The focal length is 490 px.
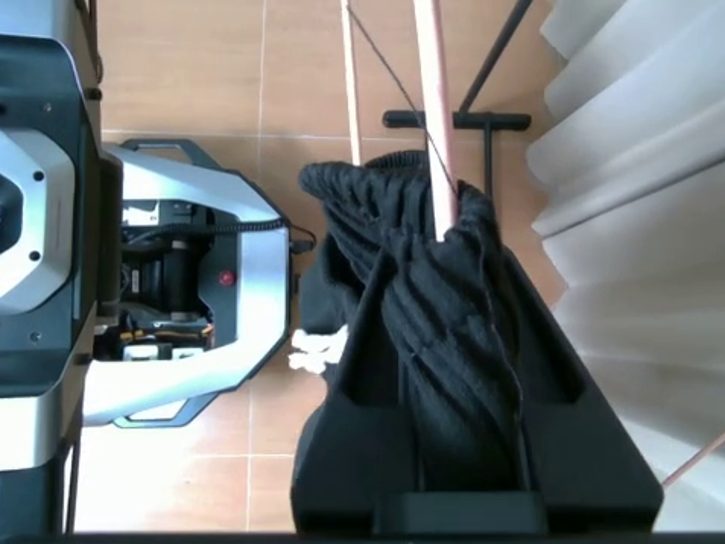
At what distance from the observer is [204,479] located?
118.5 cm

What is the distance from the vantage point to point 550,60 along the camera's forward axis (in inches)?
54.05

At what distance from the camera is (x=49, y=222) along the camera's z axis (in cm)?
38.2

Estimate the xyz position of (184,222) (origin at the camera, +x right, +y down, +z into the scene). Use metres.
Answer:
(-0.354, -0.099, 1.004)

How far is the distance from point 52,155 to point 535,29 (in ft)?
4.546

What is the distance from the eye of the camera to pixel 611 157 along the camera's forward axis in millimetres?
1066

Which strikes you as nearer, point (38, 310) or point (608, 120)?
point (38, 310)

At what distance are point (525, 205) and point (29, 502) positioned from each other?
124.6 cm

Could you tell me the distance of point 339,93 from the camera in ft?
4.210

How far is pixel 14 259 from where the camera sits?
14.71 inches

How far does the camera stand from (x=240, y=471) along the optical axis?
3.906 ft

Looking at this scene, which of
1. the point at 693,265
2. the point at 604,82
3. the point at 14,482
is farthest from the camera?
the point at 604,82

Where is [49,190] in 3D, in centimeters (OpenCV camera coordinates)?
(-23.5, -6.1, 38.3)

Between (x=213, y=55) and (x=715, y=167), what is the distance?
114.5 centimetres

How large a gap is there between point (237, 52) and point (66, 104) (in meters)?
0.966

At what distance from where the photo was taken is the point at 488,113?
1328mm

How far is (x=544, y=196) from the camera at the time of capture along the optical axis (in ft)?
4.395

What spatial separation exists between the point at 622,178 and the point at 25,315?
0.958m

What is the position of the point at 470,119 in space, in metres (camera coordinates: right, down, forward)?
(0.297, -0.422, 1.319)

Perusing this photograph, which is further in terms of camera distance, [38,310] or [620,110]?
[620,110]

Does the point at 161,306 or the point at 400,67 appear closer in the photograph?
the point at 161,306

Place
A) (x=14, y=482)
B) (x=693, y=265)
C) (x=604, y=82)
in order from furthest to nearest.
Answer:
1. (x=604, y=82)
2. (x=693, y=265)
3. (x=14, y=482)

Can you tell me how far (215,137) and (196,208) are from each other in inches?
12.52
